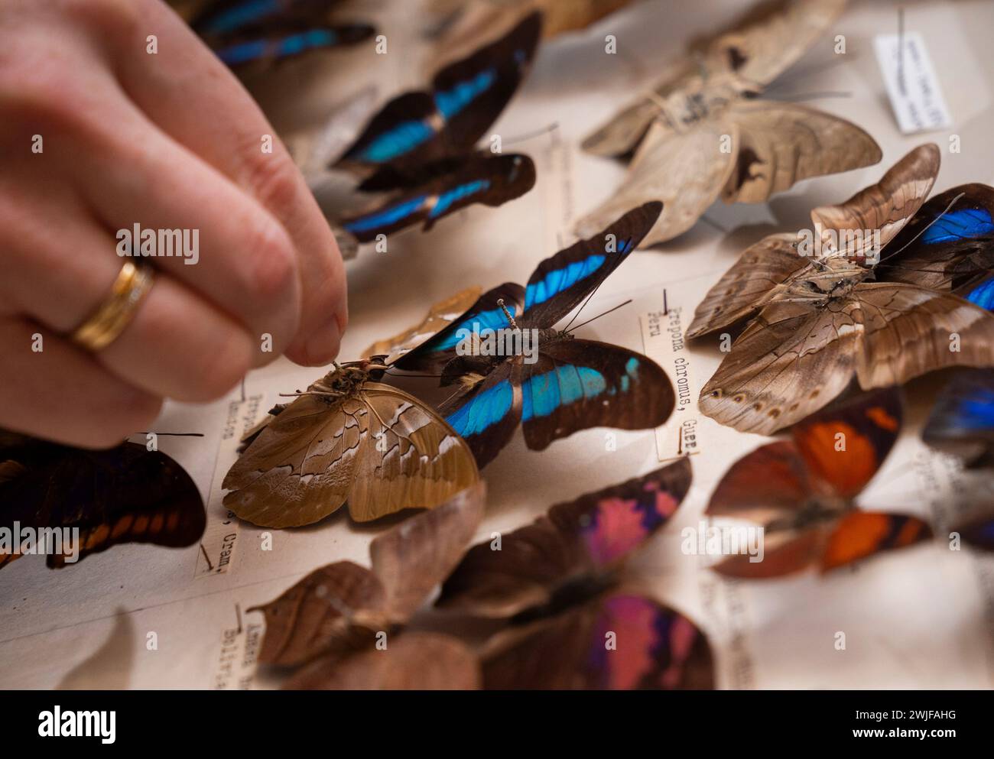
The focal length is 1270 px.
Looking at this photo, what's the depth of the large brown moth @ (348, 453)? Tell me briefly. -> It's roughly 253 millimetres from the lens.
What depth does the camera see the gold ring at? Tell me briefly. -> Maybe 206 millimetres.
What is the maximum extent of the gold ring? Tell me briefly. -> Estimated 16 millimetres.
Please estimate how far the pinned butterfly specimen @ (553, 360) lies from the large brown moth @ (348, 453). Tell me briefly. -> ~45 millimetres
